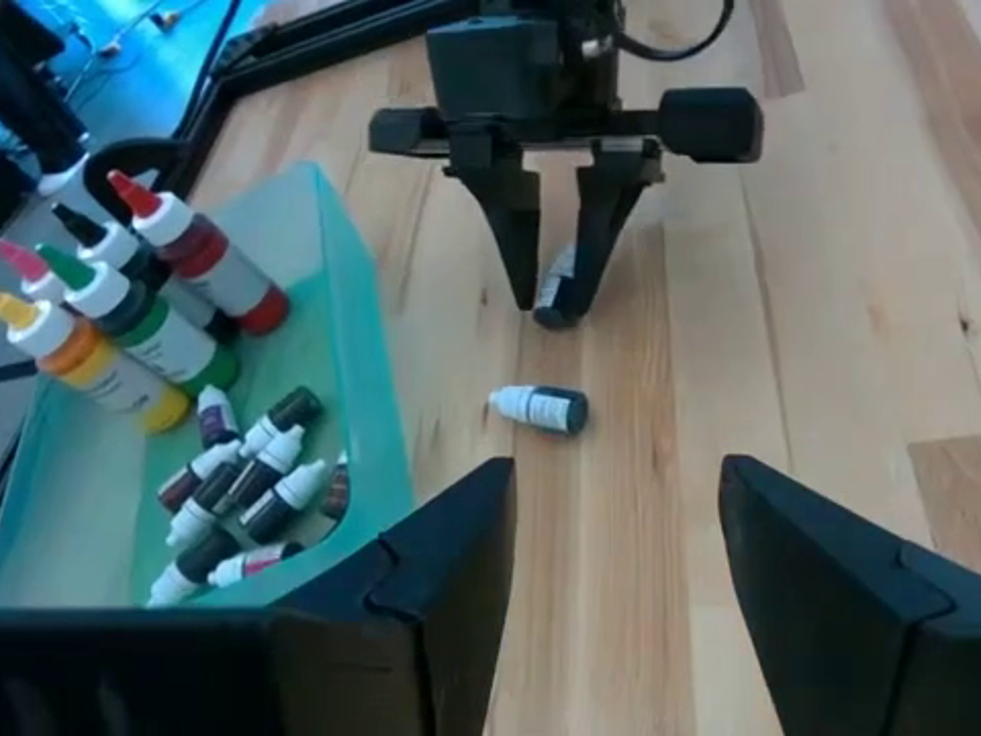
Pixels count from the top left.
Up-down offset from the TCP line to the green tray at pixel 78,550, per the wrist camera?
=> Down by 6 inches
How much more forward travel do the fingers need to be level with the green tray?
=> 8 inches
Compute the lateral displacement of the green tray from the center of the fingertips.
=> Left by 11 inches
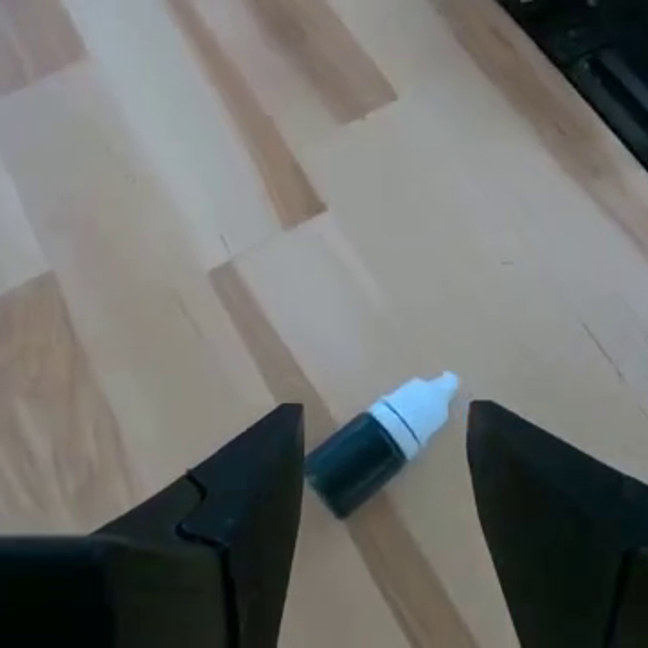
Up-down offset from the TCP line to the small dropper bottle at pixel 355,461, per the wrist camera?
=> Down by 1 inch
